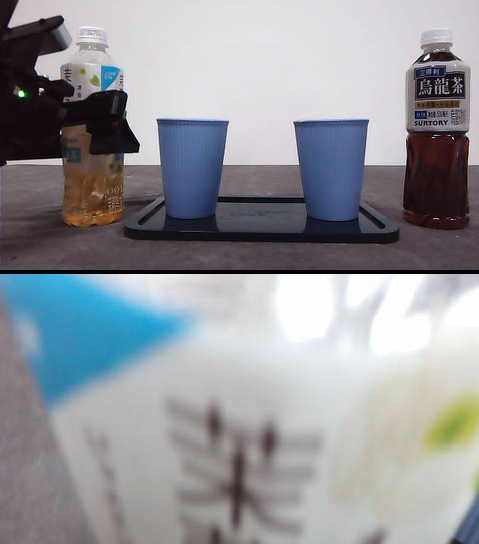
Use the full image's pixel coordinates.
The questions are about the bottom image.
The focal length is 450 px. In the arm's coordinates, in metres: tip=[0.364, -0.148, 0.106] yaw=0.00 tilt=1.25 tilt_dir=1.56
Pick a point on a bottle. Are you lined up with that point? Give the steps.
Bottle: pixel (282, 442)
Going straight down, the gripper lands at: (283, 539)
Gap right in the picture ≈ -0.001 m
Gap up in the picture ≈ 0.001 m
Picture right, in the arm's axes = (cos(yaw), sin(yaw)) = (cos(0.00), sin(0.00)) = (1.000, 0.000)
Picture up, in the arm's axes = (-sin(yaw), cos(yaw)) = (0.000, 1.000)
Move = gap right × picture right + gap up × picture up = -0.001 × (1.000, 0.000) + 0.001 × (0.000, 1.000) = (-0.001, 0.001) m
Target = tip + move = (0.364, -0.148) + (-0.001, 0.001) = (0.363, -0.147) m
Length of the move = √((-0.001)² + 0.001²) = 0.001 m
Lined up (within 0.02 m)? 0.001 < 0.02, so yes
